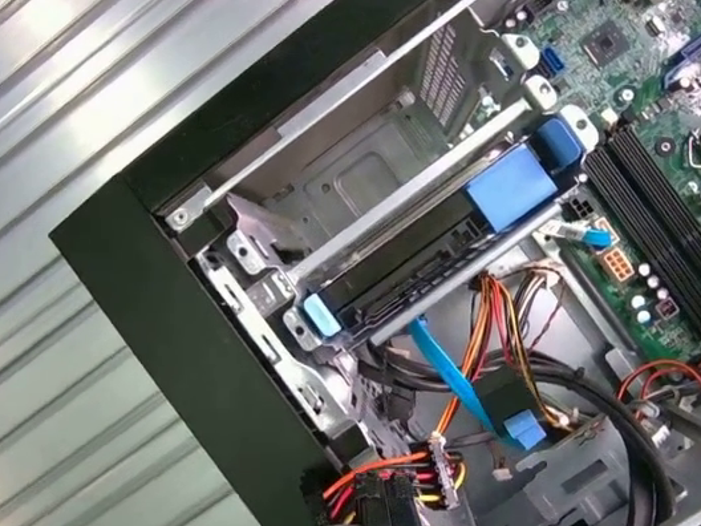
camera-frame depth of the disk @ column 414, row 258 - 19.6 cm
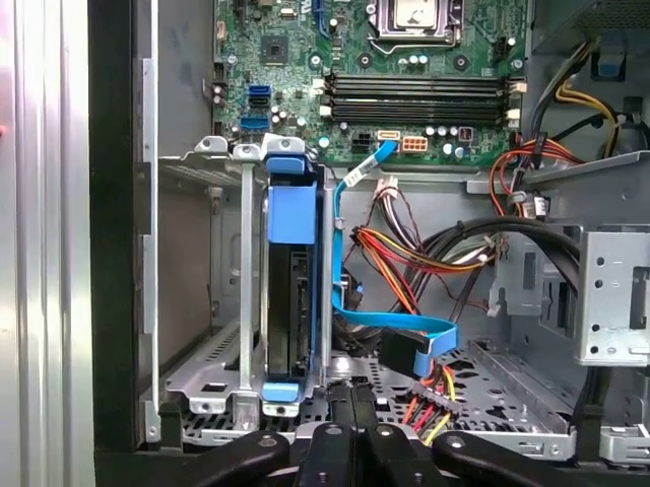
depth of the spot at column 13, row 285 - 35.4 cm
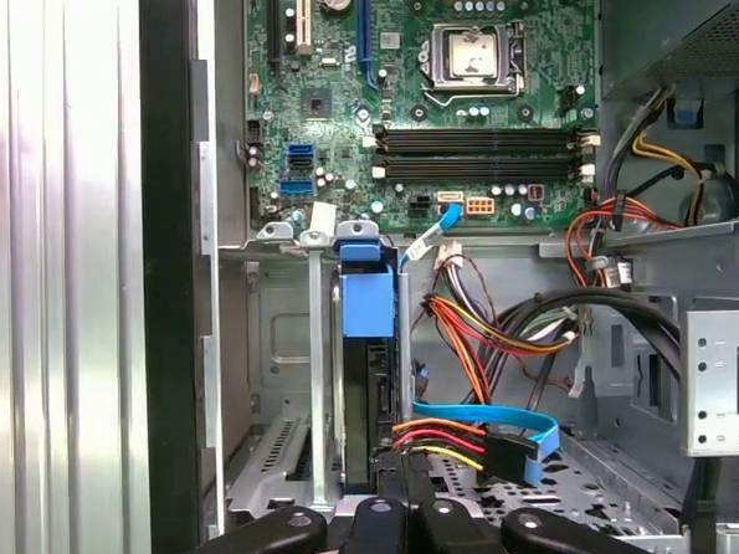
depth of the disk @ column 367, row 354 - 21.0 cm
